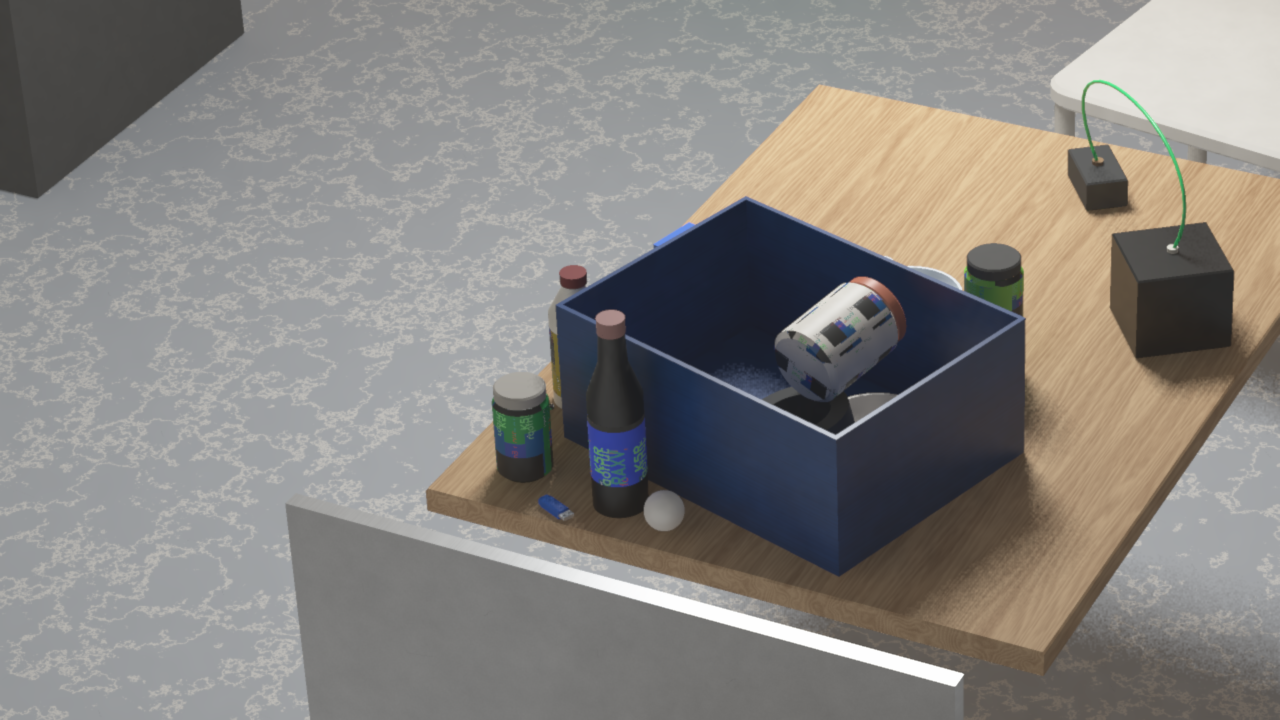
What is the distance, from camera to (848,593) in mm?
3877

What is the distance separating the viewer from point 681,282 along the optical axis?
13.744 ft

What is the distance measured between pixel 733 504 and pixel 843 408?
15.4 centimetres

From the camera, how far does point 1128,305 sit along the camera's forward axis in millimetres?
4223

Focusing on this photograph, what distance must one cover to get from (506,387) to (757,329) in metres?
0.393

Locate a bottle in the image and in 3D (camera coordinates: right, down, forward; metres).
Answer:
[616, 425], at (-0.024, 0.068, 3.944)

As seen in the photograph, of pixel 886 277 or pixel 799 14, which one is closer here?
pixel 886 277

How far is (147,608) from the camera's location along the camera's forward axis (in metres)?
5.000

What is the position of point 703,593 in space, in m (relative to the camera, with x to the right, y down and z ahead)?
(0.083, 0.306, 4.973)

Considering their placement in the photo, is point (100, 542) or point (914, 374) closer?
point (914, 374)

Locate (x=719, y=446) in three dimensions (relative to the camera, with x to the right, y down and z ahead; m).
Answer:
(0.083, 0.090, 3.952)

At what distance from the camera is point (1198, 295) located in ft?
13.747

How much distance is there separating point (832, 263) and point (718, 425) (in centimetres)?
31.3

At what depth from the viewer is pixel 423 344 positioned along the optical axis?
18.111 ft

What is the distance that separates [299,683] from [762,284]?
37.69 inches

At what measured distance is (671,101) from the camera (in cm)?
610.5

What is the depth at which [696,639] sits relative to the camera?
364.9cm

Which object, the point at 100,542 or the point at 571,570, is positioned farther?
the point at 100,542
